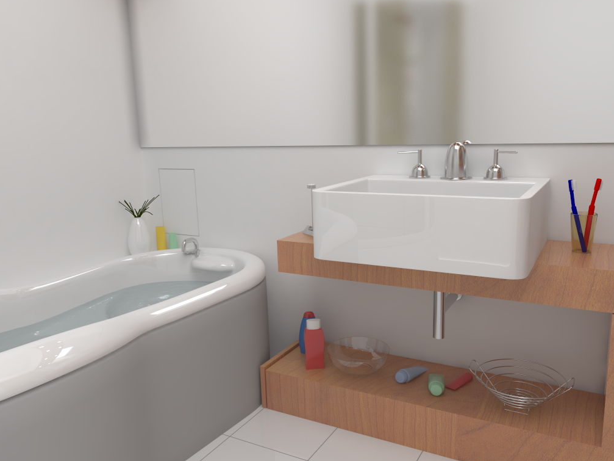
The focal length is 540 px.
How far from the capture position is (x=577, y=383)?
76.2 inches

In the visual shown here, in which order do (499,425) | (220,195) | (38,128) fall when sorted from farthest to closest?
1. (220,195)
2. (38,128)
3. (499,425)

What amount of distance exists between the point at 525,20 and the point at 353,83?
649 mm

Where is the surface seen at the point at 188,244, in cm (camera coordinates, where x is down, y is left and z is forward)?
(7, 60, 274)

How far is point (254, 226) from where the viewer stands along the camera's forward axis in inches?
98.9

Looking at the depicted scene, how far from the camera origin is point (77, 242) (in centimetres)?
248

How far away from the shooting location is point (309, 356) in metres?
2.16

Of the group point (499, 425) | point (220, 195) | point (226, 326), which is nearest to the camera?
point (499, 425)

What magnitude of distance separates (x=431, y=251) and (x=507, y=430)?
671 mm

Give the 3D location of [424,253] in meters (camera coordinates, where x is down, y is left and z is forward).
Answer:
(0.07, -0.34, 1.55)

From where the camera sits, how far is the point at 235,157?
2.49 meters

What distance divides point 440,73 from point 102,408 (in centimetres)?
155

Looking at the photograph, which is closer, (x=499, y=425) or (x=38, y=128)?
(x=499, y=425)

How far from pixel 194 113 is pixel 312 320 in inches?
45.0

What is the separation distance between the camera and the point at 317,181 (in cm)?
230

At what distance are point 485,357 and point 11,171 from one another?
6.62ft

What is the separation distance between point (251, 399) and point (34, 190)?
1255mm

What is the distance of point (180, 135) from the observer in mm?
2620

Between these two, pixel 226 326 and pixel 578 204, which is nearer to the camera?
pixel 578 204

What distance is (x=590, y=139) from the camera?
1.77 metres

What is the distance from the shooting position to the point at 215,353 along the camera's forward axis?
6.43ft

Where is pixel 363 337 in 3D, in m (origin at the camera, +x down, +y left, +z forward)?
(0.44, -0.23, 2.25)

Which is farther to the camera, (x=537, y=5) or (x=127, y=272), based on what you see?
(x=127, y=272)
